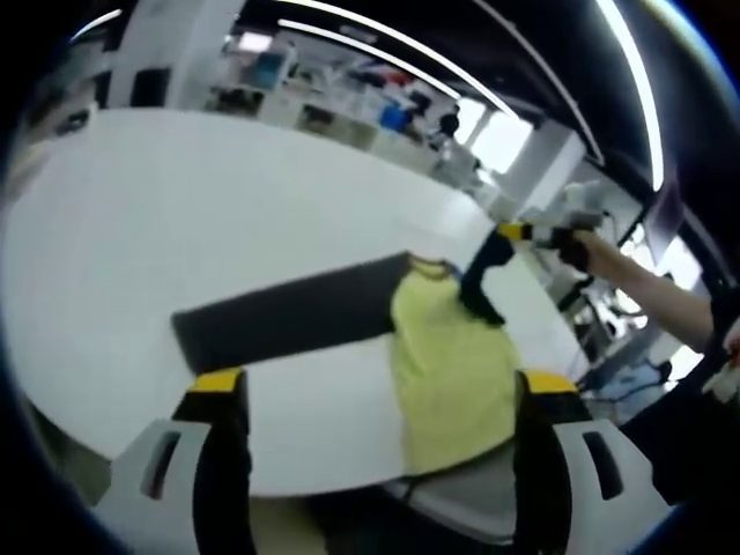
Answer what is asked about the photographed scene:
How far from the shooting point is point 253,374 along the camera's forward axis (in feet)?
0.773

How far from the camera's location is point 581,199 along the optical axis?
26.6 centimetres

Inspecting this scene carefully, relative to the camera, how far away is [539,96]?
287.8 cm

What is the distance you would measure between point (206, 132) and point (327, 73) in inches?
209.01

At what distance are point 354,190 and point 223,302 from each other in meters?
0.525

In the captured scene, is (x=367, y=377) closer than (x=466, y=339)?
Yes

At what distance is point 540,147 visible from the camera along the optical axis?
344.7cm

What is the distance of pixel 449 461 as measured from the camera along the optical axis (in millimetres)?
247

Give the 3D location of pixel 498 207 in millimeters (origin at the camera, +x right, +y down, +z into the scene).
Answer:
(2009, -1062, 3728)

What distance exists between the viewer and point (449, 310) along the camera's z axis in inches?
19.04

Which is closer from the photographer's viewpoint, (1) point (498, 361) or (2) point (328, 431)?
(2) point (328, 431)

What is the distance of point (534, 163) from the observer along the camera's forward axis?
3.584 m

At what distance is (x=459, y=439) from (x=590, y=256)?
33.7 centimetres

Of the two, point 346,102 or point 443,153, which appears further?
point 443,153

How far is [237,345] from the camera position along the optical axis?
0.248 metres

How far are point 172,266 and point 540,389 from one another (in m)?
0.414

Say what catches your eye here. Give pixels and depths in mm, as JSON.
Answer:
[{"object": "white bench", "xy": [208, 220], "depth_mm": 355}, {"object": "dark template", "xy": [295, 315], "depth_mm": 320}, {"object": "yellow garment", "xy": [453, 370], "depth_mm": 368}]

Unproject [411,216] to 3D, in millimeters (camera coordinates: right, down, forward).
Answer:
(96, -166, 748)
